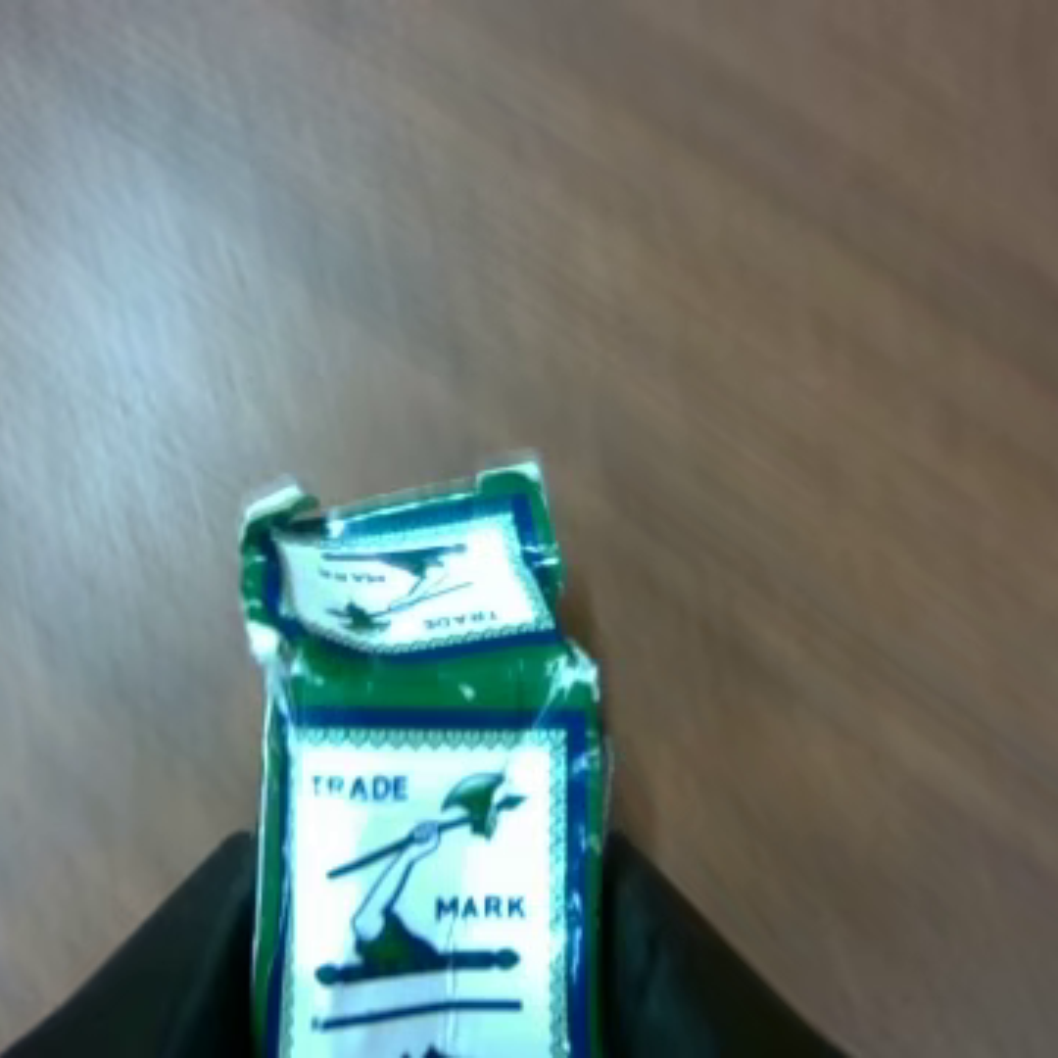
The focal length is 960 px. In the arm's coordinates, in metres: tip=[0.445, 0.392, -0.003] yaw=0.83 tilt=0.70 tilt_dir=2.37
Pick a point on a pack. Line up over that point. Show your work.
Pack: at (433, 759)
Spot straight below the gripper: (427, 875)
Error right in the image ≈ 0.000 m
Error up in the image ≈ 0.011 m
Image right, in the arm's axes = (cos(yaw), sin(yaw)) = (cos(0.83), sin(0.83)) = (0.675, 0.738)
Image up, in the arm's axes = (-sin(yaw), cos(yaw)) = (-0.738, 0.675)
Move = error right * image right + error up * image up = 0.000 * (0.675, 0.738) + 0.011 * (-0.738, 0.675) = (-0.008, 0.007) m
Target = tip + move = (0.445, 0.392) + (-0.008, 0.007) = (0.437, 0.399) m
Length of the move = sqrt((-0.008)^2 + 0.007^2) = 0.011 m
Lined up before the move (within 0.02 m)? 0.011 < 0.02, so yes
